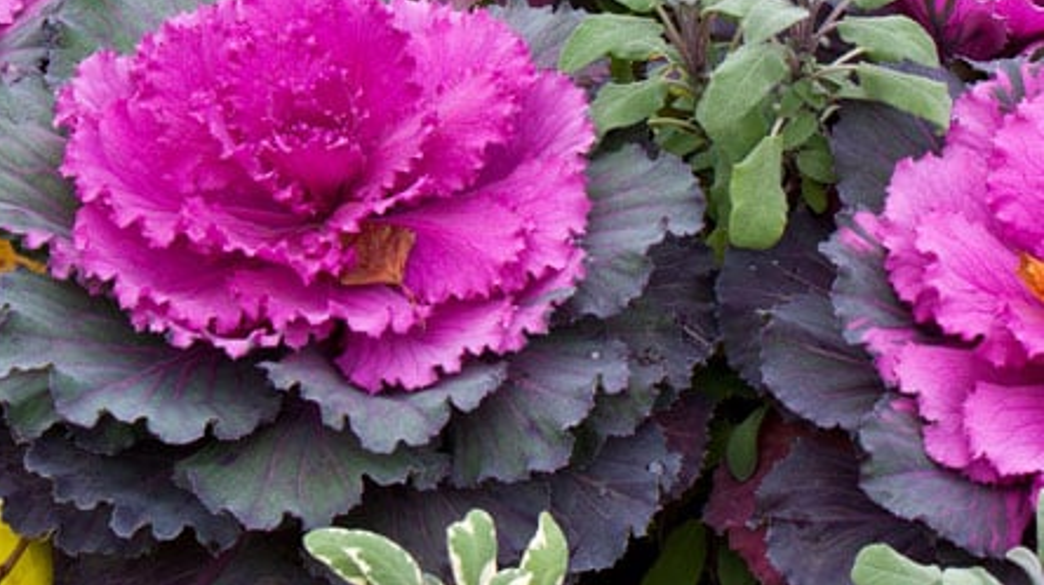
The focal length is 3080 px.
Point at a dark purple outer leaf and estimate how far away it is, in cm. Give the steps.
Position in the image: (123, 365)
Edge pixels: (3, 318), (264, 421)
Span in the image = sqrt((264 - 3)**2 + (421 - 318)**2) = 281 px
Actual span ~ 11.4 cm
Depth = focal length * actual span / span in the image = 3080 * 11.4 / 281 = 125.0 cm
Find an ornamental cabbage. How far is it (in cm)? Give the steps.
Position in the image: (332, 182)
Edge pixels: (64, 153), (586, 205)
Span in the image = sqrt((586 - 64)**2 + (205 - 153)**2) = 525 px
Actual span ~ 21.6 cm
Depth = focal length * actual span / span in the image = 3080 * 21.6 / 525 = 126.7 cm
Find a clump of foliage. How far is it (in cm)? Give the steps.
Position in the image: (755, 55)
Edge pixels: (572, 36), (944, 88)
Span in the image = sqrt((944 - 572)**2 + (88 - 36)**2) = 376 px
Actual span ~ 16.0 cm
Depth = focal length * actual span / span in the image = 3080 * 16.0 / 376 = 131.1 cm
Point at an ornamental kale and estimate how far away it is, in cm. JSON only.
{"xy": [302, 315], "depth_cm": 125.2}
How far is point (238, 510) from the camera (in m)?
1.222
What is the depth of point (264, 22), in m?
1.300
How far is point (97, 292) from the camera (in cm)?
127.9
